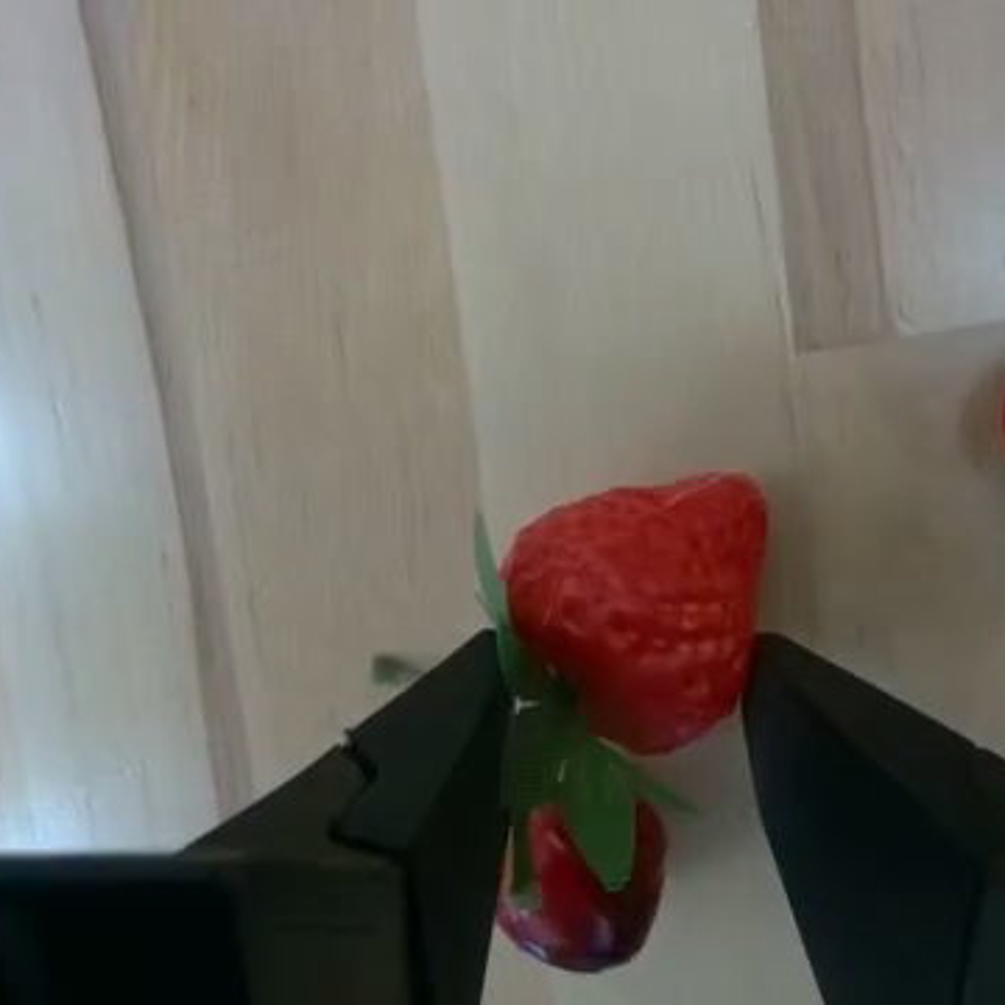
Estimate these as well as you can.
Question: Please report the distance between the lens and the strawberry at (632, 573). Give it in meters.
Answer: 0.096 meters, roughly.

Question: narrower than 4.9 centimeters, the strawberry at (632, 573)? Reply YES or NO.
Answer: YES

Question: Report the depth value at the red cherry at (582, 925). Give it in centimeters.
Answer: That's 10.8 centimeters.

